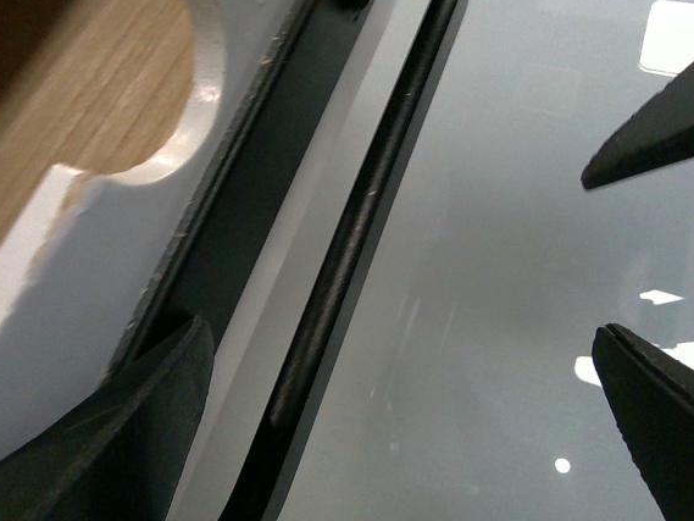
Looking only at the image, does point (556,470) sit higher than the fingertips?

No.

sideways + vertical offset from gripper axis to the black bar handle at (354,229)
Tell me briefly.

Move 0.9cm left and 2.1cm up.

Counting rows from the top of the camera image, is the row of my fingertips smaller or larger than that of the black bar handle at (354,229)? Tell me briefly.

The row number is larger for the fingertips.

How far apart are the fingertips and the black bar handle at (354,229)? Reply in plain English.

Straight-line range from the fingertips to the black bar handle at (354,229): 2.4cm.

